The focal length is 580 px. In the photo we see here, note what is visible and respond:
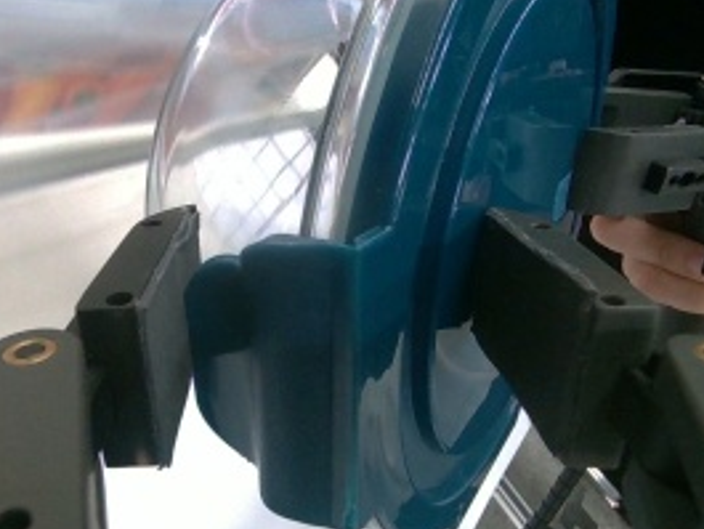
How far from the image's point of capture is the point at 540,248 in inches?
3.83

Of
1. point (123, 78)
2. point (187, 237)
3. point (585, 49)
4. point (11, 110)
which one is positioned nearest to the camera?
point (187, 237)

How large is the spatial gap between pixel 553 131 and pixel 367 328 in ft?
0.314

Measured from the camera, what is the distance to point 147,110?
0.490 meters

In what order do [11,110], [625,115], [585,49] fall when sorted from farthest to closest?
1. [11,110]
2. [625,115]
3. [585,49]

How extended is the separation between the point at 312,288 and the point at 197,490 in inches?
12.54

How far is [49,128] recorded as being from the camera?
16.47 inches

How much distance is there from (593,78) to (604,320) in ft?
0.379

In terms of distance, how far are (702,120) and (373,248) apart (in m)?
0.181

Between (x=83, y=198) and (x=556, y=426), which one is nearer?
(x=556, y=426)

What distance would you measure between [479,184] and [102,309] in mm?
77

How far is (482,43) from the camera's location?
9.6 centimetres

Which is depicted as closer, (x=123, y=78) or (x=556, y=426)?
(x=556, y=426)

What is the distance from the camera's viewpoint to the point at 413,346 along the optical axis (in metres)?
0.107

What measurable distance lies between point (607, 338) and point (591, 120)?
116 mm

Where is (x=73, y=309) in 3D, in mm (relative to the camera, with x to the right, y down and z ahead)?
(-177, 29, 351)

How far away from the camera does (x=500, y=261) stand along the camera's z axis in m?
0.110

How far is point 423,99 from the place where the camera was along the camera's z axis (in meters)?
0.089

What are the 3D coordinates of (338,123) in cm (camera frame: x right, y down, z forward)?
(-0.2, -2.2, 9.1)

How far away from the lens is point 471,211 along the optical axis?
0.381 ft

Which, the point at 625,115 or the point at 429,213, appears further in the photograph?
the point at 625,115

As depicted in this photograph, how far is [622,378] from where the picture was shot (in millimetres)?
85

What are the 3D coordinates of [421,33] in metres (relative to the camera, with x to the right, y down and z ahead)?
(0.010, -0.035, 0.089)
